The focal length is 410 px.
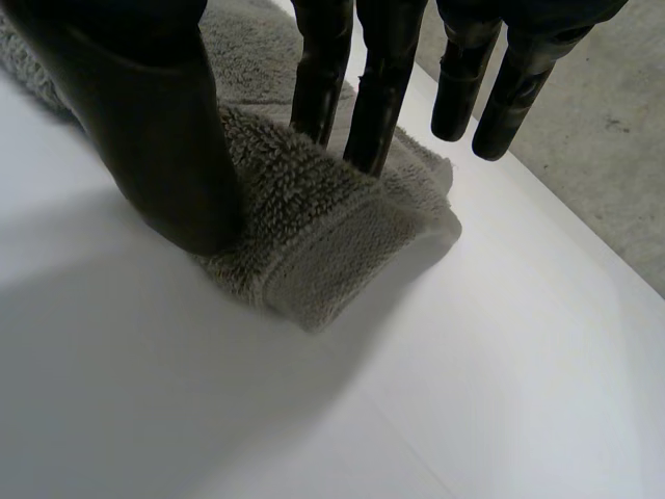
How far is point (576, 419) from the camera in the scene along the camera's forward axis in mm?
283

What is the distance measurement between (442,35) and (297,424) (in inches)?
22.89

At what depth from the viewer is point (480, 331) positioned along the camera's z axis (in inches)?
11.00

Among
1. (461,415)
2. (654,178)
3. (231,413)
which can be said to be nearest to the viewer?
(231,413)

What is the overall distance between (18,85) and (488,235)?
0.350 m

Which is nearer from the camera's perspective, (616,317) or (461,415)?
(461,415)

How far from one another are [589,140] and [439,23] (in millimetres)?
263

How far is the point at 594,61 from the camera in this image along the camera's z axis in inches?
19.81

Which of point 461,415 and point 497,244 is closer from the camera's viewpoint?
point 461,415

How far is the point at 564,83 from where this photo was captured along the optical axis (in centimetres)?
52.5

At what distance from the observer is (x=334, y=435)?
188mm

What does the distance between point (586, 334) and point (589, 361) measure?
1.14 inches

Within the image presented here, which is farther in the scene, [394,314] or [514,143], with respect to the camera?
[514,143]

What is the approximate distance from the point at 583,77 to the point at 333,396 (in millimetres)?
532

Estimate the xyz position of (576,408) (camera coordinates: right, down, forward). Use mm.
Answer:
(176, 116, 289)

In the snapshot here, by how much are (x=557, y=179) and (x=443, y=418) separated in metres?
0.458

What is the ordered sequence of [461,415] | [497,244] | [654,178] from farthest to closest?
[654,178] → [497,244] → [461,415]

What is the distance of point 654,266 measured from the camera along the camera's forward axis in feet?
1.735

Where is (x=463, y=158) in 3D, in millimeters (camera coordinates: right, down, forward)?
(148, -96, 447)

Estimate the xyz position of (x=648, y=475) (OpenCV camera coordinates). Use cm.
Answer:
(22.8, 16.4, 29.0)

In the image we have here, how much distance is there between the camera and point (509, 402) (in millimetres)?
258

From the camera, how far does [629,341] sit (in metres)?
0.383

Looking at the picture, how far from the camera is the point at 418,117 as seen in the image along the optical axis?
1.507 feet
